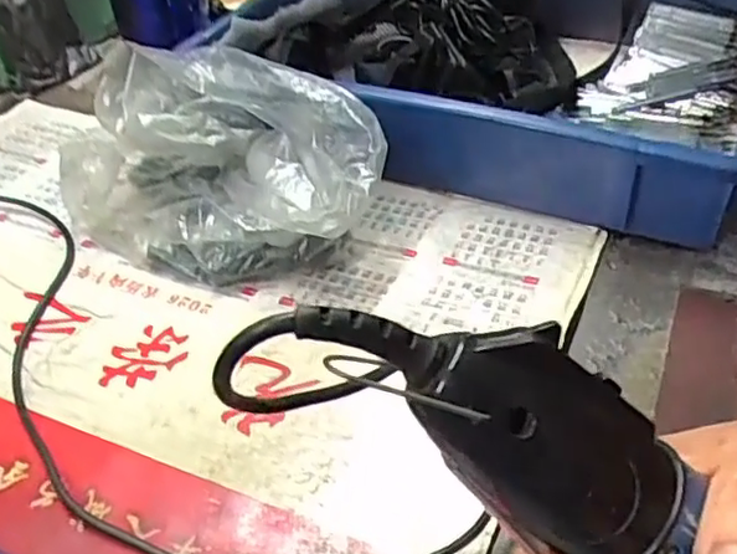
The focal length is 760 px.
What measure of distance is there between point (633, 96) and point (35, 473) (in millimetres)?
485

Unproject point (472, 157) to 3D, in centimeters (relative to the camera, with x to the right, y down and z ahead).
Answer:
(7.0, -8.1, 51.0)

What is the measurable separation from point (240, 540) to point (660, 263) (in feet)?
1.001

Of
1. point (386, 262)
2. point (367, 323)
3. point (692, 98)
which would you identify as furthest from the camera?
point (692, 98)

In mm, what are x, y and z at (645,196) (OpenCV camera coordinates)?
(170, -49, 465)

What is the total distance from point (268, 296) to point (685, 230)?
26.6cm

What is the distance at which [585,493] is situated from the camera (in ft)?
0.589

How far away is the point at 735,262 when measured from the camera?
472 mm

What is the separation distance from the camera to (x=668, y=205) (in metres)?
0.467

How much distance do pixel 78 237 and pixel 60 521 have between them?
22.9cm

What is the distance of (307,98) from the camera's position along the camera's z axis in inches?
19.70

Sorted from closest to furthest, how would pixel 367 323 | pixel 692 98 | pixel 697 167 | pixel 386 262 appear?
pixel 367 323, pixel 697 167, pixel 386 262, pixel 692 98

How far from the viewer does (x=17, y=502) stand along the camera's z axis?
1.228 ft

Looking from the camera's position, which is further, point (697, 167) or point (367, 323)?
point (697, 167)

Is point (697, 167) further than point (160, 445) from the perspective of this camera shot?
Yes

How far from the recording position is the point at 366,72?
62.2cm

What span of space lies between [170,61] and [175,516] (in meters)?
0.316

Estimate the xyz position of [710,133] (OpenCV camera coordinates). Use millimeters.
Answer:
(257, -108, 570)

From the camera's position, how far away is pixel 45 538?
1.176 feet

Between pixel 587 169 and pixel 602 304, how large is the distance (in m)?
0.086

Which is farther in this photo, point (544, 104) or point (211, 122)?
point (544, 104)

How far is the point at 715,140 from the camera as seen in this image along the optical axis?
1.859ft

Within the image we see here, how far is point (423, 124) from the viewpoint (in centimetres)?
50.7
